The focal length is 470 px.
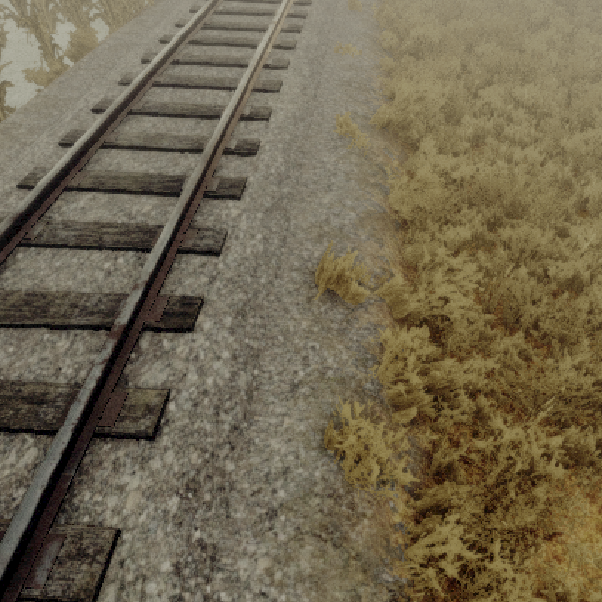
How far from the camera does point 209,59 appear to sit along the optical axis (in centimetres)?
848

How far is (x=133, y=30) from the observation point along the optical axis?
406 inches

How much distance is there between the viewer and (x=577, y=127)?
756 cm

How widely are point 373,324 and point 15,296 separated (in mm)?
3145

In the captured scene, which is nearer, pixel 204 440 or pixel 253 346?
pixel 204 440

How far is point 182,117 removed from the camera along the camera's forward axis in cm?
699

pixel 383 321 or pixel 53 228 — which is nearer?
pixel 383 321

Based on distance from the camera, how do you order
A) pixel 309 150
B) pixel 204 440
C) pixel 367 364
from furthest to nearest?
pixel 309 150 → pixel 367 364 → pixel 204 440

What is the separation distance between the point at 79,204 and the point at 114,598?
4.11 m

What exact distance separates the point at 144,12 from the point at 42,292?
1004 centimetres

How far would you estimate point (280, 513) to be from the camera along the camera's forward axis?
3.12 m

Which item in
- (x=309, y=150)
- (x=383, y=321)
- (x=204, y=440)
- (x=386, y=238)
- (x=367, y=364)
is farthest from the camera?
(x=309, y=150)

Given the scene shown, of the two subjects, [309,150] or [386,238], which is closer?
[386,238]

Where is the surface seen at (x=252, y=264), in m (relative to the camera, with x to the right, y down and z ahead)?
(-0.45, -0.35, 4.75)

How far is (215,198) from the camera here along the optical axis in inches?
217

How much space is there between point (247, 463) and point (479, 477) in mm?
1907

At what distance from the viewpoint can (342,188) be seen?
588 centimetres

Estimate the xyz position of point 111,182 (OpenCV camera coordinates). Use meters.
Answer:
(-2.11, -1.34, 5.72)

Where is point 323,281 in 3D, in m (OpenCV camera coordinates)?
(0.22, -0.17, 4.32)

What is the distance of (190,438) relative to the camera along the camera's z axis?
3.42 m

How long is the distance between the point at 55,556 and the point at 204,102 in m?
6.32

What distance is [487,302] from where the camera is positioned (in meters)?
4.93

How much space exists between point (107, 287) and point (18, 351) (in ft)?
2.85
